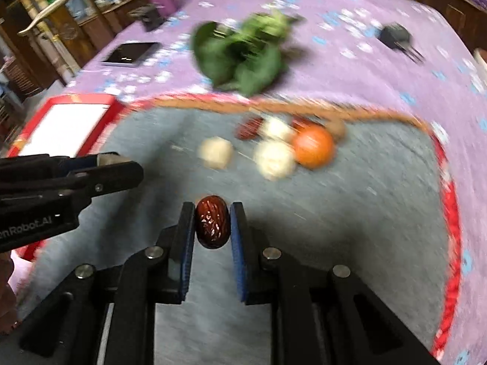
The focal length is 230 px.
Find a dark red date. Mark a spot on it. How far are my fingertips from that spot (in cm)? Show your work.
Where the fingertips would meet: pixel (212, 216), depth ≈ 12.9 cm
Dark red date: pixel (212, 222), depth ≈ 10.9 cm
Forward = object depth - fingertip depth = 10.9 - 12.9 = -2.0 cm
Right of the fingertips ≈ 0.0 cm
Down from the fingertips ≈ -0.2 cm
Total distance = sqrt(forward^2 + right^2 + down^2) = sqrt((-2.0)^2 + 0.0^2 + (-0.2)^2) = 2.0 cm
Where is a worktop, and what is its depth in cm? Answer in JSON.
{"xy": [380, 71], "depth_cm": 21.6}
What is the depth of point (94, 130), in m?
0.274
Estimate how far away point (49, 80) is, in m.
2.999
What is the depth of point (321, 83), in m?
0.226
